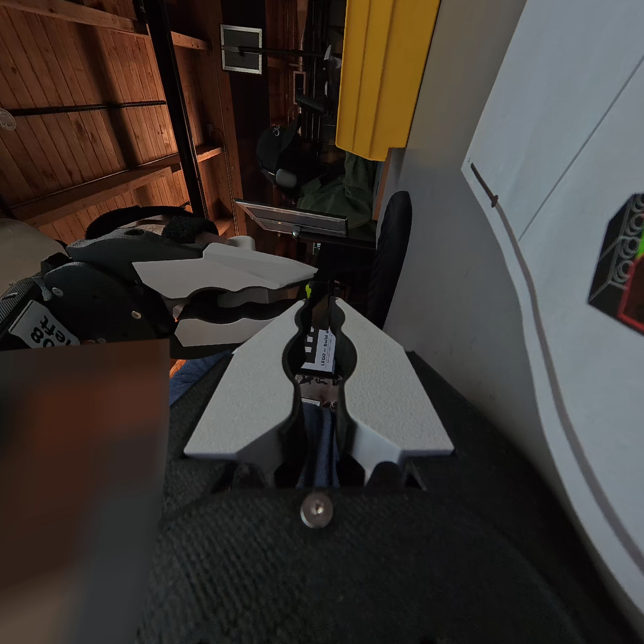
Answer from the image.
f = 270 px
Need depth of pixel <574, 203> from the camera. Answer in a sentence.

The distance from the camera to pixel <574, 203> is 7.1 centimeters.

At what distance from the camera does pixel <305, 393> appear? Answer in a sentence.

In this image, the depth of pixel <305, 393> is roughly 53.2 centimeters.

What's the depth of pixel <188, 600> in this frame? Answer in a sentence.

The depth of pixel <188, 600> is 4.0 centimeters.

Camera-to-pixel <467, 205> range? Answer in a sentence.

From the lens, pixel <467, 205> is about 14.6 centimeters away.

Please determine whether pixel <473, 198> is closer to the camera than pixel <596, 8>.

No.

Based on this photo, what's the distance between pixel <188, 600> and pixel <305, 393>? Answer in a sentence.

In the real scene, pixel <188, 600> and pixel <305, 393> are separated by 50.2 centimeters, point to point.

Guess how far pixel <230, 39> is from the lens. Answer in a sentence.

Seen from the camera, pixel <230, 39> lies at a depth of 191.3 centimeters.

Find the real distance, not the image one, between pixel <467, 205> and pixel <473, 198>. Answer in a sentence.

From pixel <467, 205> to pixel <473, 198> it is 0.6 centimeters.

